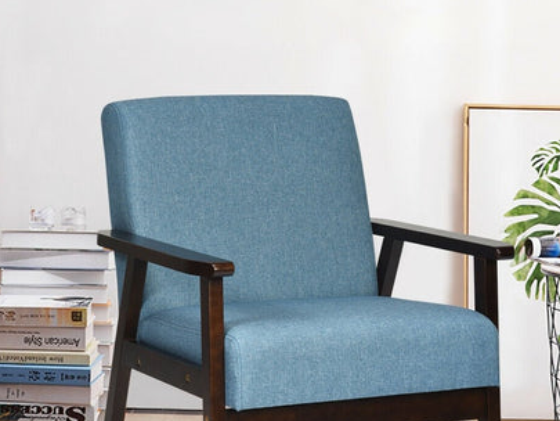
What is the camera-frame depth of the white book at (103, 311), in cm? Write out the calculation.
Edge pixels: (92, 311), (116, 312)
True size across the view: about 6.6 cm
Size in the image = sqrt((116 - 92)^2 + (312 - 311)^2) = 24 px
Focal length: about 1160 px
Depth = focal length * true size / size in the image = 1160 * 6.6 / 24 = 319.0 cm
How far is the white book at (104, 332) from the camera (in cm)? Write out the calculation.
Edge pixels: (94, 332), (115, 332)
True size across the view: about 6.0 cm
Size in the image = 115 - 94 = 21 px
Depth = focal length * true size / size in the image = 1160 * 6.0 / 21 = 331.4 cm
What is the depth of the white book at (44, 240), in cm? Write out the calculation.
Edge pixels: (0, 239), (97, 240)
True size across the view: about 26.6 cm
Size in the image = sqrt((97 - 0)^2 + (240 - 239)^2) = 97 px
Depth = focal length * true size / size in the image = 1160 * 26.6 / 97 = 318.1 cm
